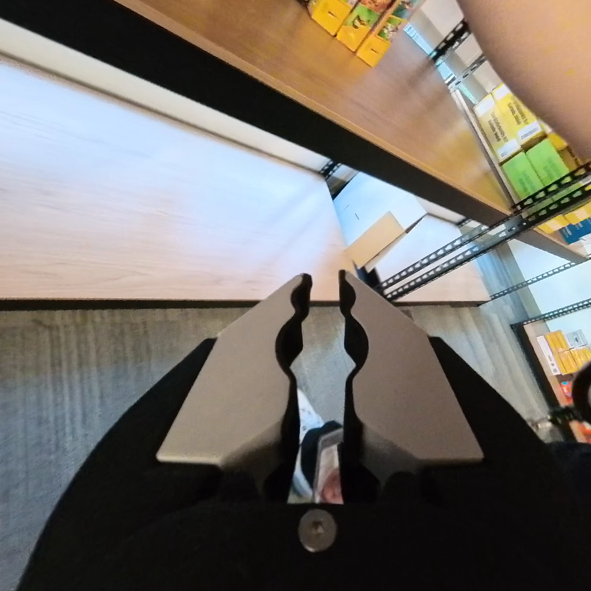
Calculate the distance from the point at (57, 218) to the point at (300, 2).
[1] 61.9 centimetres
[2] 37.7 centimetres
1
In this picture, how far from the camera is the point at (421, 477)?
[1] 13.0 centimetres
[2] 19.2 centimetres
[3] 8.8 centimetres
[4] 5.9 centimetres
4
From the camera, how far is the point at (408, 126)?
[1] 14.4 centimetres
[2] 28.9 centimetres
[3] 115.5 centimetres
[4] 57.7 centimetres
4
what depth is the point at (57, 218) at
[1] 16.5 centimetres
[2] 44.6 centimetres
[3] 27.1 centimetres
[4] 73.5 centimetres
4
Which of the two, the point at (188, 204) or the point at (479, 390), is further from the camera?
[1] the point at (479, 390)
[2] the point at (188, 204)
2
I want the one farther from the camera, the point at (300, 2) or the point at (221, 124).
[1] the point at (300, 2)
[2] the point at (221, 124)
2
